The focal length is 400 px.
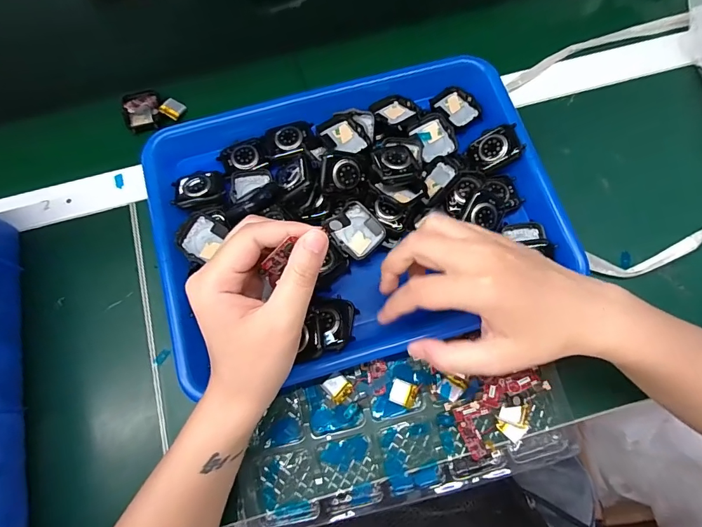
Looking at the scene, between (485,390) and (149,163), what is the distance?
335 mm

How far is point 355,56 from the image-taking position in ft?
3.738

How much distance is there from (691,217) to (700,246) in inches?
1.04

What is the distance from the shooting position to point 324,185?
33.4 centimetres

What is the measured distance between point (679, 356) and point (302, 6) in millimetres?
1104

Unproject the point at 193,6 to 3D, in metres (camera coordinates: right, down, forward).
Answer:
(-0.352, -0.573, 0.947)

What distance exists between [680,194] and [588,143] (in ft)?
0.303

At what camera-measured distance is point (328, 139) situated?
0.355 metres

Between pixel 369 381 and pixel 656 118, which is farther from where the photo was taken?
pixel 656 118

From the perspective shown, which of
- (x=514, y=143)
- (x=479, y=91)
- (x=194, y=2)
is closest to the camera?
(x=514, y=143)

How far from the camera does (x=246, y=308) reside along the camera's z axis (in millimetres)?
219

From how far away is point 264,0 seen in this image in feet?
3.338

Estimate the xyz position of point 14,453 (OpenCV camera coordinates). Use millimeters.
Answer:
(-262, 149, 309)

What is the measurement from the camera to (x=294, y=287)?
21.3 cm

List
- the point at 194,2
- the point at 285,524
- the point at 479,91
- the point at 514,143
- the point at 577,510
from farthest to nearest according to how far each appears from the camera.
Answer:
the point at 194,2 → the point at 577,510 → the point at 479,91 → the point at 514,143 → the point at 285,524

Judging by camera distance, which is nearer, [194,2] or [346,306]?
[346,306]

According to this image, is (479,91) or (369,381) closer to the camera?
(369,381)

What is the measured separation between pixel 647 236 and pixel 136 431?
1.534 ft

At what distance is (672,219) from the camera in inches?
13.85

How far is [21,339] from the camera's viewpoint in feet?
1.112

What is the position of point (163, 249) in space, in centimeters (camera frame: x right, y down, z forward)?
(-15.0, -1.0, 32.6)

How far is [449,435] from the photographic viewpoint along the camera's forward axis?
310mm

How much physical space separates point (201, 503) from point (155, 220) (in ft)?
0.707
